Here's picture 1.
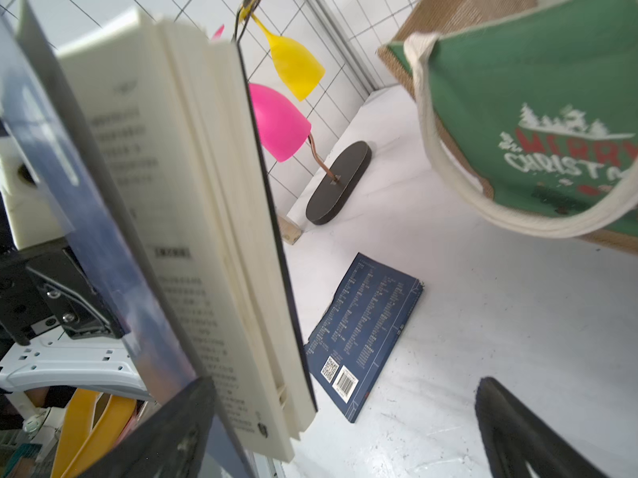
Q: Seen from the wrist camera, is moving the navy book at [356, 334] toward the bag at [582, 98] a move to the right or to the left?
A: right
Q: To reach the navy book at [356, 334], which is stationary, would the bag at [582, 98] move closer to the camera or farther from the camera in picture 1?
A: farther
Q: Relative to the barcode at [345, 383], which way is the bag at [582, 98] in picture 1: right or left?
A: right
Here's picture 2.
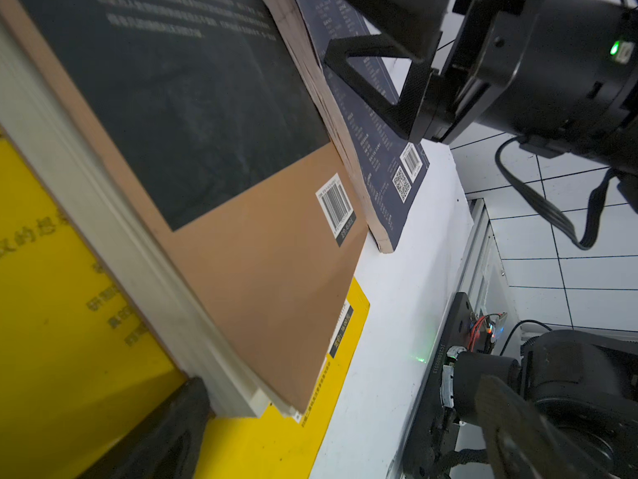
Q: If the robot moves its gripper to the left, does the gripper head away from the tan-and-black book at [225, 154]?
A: no
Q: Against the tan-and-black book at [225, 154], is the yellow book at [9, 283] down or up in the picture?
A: down
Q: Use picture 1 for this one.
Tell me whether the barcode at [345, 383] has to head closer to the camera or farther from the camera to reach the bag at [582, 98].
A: closer
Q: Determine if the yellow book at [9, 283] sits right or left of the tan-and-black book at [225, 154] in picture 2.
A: left
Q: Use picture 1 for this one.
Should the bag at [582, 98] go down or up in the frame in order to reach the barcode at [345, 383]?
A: down
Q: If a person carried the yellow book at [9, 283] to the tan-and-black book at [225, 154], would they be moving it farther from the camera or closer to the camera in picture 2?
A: farther
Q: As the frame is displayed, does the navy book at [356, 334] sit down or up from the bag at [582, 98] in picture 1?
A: down
